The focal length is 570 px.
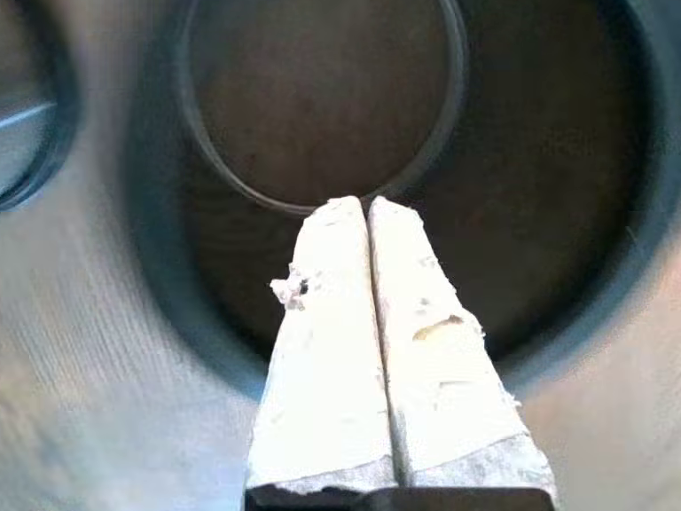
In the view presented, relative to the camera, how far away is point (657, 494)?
768mm

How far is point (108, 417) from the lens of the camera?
587 mm

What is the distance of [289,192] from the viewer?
0.534m

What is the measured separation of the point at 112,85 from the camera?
0.468 meters

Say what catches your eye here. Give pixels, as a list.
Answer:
- round black-rimmed bin (650, 221)

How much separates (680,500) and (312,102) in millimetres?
716

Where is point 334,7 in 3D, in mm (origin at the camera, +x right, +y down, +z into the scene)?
(-6, -209, 482)

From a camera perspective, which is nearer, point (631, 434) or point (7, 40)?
point (7, 40)

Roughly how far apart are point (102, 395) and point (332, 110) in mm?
366

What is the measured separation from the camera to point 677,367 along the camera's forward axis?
2.254 ft

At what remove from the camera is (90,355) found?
55.7 centimetres

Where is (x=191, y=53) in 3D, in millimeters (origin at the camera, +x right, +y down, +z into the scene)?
(-126, -171, 477)

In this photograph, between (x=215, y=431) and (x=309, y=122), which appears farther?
(x=215, y=431)

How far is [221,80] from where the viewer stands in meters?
0.490

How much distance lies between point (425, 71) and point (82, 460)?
529 millimetres

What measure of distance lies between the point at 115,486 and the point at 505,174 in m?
0.528

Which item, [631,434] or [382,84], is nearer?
[382,84]

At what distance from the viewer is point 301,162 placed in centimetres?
52.7
